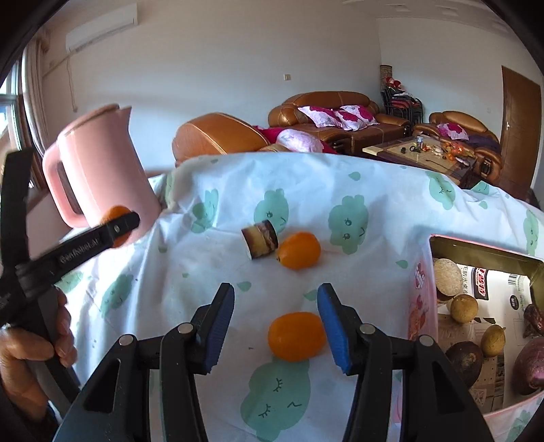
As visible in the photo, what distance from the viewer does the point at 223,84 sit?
182.3cm

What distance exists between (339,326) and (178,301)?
16.0cm

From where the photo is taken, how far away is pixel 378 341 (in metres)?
0.065

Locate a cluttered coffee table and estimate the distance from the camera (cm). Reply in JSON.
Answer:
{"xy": [424, 153], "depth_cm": 128.5}

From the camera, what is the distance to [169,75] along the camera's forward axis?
1446 mm

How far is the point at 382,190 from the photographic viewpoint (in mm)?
200

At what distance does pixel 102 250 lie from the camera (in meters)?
0.109

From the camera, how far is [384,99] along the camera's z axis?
290.0 cm

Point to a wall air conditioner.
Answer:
(101, 27)

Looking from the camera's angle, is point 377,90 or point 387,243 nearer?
point 387,243

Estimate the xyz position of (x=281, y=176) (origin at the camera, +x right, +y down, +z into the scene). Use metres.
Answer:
(0.009, -0.072, 0.252)

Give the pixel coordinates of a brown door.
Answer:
(520,129)

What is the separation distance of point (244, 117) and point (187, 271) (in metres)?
2.431

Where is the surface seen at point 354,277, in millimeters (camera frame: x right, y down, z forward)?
(71, 38, 173)

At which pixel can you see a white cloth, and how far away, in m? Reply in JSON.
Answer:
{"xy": [306, 183], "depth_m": 0.240}

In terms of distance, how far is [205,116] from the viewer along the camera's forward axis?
3.731 ft

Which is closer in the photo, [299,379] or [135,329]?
[299,379]

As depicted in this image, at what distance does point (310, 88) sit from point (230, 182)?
2953mm

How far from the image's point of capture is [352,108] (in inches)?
92.05

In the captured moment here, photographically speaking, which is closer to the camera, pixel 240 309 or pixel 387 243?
pixel 240 309

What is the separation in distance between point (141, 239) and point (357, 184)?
12.15 inches
